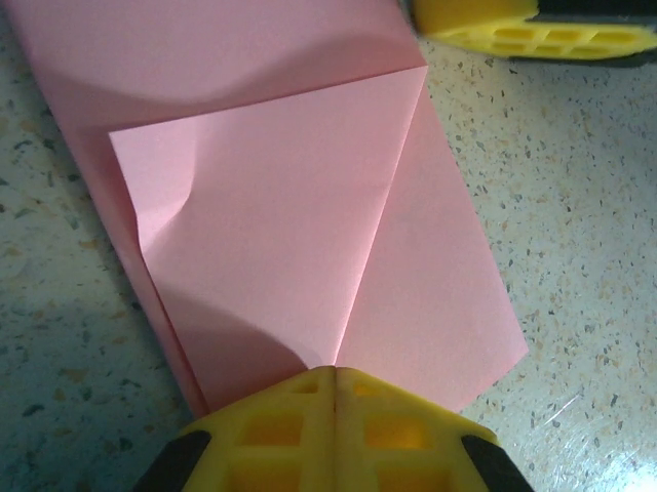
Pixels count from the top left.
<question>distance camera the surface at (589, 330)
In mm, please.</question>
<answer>About 144 mm.</answer>
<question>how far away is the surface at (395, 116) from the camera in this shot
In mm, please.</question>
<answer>About 115 mm.</answer>
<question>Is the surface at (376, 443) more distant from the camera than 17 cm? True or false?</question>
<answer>False.</answer>
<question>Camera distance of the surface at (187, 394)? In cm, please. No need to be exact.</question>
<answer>About 8 cm.</answer>
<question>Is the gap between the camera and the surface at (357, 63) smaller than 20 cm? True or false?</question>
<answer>True.</answer>
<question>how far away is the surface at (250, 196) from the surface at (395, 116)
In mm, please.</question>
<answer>About 51 mm.</answer>
